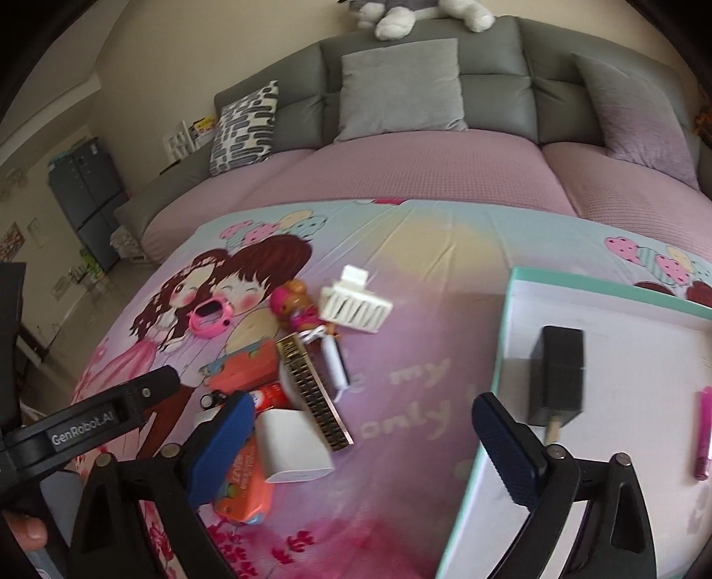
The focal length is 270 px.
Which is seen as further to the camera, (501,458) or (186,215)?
(186,215)

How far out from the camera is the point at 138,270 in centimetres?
211.1

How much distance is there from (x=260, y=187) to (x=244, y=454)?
0.668 metres

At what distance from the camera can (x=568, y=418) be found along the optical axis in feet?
0.372

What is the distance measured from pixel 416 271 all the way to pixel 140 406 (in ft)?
0.791

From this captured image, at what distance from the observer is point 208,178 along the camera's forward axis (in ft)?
3.687

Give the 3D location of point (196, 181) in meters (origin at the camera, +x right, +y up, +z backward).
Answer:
(-0.858, 0.698, -1.118)

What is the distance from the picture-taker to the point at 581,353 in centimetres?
11.9

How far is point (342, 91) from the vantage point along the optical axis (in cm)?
68.5

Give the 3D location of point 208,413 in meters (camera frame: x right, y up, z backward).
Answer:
(-0.107, -0.070, -0.163)

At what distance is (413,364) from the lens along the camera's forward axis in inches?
7.74

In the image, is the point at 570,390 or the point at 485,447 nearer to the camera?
the point at 485,447

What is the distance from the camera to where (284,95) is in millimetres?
855

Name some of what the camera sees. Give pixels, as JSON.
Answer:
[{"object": "box", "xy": [503, 356]}]

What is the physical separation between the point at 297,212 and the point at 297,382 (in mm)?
342

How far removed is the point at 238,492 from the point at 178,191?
1.461 meters

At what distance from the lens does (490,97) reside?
22.60 inches
